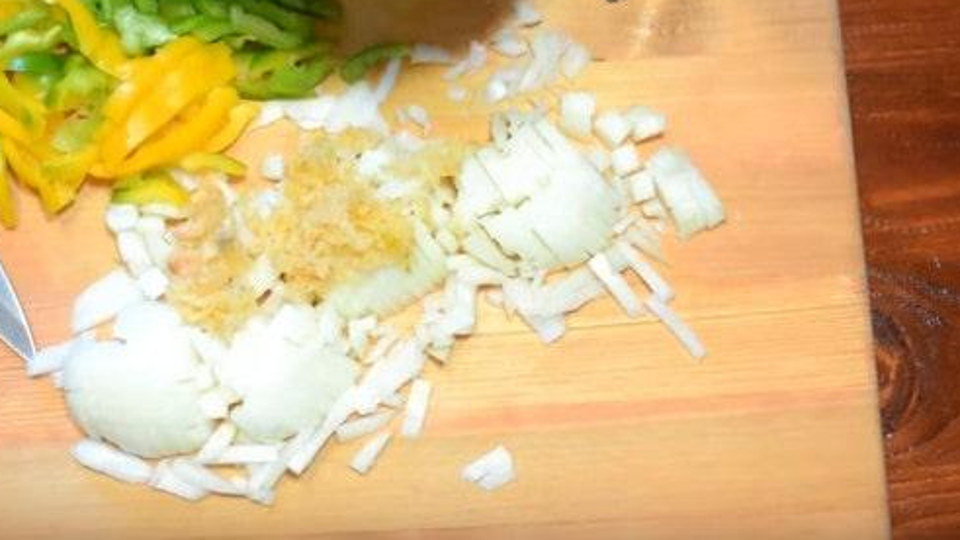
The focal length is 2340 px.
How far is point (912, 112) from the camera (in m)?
0.761
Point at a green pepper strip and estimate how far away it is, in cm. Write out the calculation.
Location: (282, 71)
Edge pixels: (235, 79), (335, 63)
Apparent size = sqrt((335 - 235)**2 + (79 - 63)**2) = 101 px
Actual size ~ 3.2 cm
Distance = focal length * actual size / apparent size = 2340 * 3.2 / 101 = 74.1 cm
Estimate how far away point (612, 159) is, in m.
0.741
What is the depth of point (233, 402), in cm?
71.6
